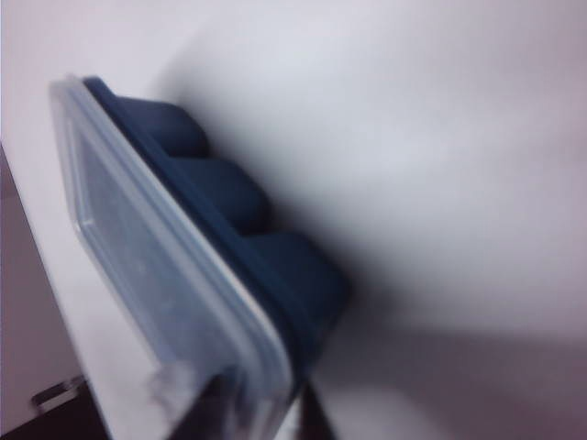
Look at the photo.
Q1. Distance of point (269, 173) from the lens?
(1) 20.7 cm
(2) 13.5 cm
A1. (2)

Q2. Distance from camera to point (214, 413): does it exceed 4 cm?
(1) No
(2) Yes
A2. (2)

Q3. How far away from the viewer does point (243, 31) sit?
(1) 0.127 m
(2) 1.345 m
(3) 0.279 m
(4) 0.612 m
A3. (1)

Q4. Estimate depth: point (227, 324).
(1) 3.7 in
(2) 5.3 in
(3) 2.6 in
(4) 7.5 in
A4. (1)

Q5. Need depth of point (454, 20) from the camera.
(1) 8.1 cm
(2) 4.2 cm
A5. (1)

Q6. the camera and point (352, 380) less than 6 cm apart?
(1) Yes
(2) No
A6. (2)

